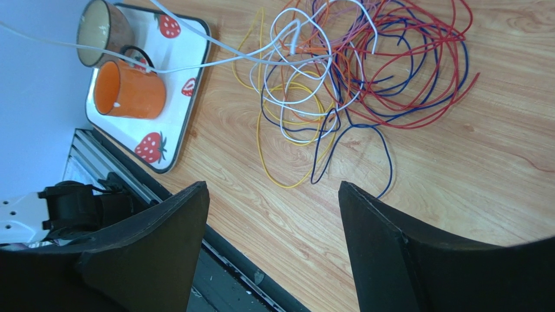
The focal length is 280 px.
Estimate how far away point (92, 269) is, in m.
0.056
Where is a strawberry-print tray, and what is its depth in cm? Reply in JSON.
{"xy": [151, 137], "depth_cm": 52.0}
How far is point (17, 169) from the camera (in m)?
0.651
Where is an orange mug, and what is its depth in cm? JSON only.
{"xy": [130, 89], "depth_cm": 44.0}
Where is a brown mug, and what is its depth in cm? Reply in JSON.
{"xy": [105, 31], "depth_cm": 52.2}
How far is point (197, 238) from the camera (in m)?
0.128
